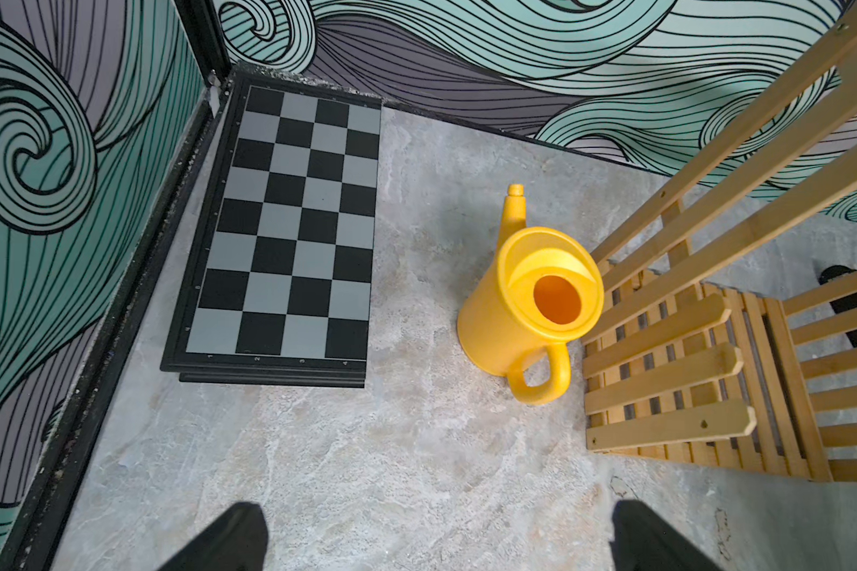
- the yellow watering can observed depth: 280 millimeters
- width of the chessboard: 158 millimeters
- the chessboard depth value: 312 millimeters
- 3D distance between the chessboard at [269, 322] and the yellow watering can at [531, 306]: 220 millimeters
